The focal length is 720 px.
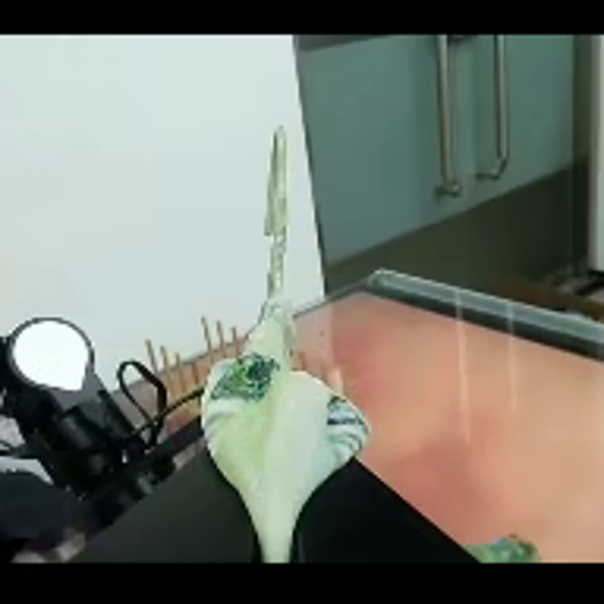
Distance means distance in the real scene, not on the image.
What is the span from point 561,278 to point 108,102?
6.885 feet

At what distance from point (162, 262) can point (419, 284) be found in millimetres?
496

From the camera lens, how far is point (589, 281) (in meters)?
2.891

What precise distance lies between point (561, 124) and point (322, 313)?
1633 millimetres

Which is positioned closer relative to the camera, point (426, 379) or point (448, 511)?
point (448, 511)

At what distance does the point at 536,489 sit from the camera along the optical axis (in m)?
0.795

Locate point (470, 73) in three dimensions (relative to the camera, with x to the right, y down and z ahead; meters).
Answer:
(0.497, -0.675, 2.204)

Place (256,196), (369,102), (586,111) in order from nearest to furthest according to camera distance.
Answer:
1. (256,196)
2. (369,102)
3. (586,111)

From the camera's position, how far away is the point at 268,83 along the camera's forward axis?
137.8 cm

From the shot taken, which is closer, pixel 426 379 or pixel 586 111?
pixel 426 379

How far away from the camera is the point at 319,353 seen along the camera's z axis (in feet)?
3.915

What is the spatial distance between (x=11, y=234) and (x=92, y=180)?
16.0 centimetres

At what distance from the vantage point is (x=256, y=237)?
1.435 metres

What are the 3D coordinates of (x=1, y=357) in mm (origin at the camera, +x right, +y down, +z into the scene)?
(-231, 42, 545)

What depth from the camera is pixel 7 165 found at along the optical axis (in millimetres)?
1090

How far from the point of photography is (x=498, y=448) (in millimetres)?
877

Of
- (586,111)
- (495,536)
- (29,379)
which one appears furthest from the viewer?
(586,111)

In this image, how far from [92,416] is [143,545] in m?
0.432

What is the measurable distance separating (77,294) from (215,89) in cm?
44.0

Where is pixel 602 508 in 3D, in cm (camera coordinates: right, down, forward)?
(30.9, 21.3, 75.2)

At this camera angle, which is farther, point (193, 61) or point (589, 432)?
point (193, 61)

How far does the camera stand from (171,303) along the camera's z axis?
1332 mm

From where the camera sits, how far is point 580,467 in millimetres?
818
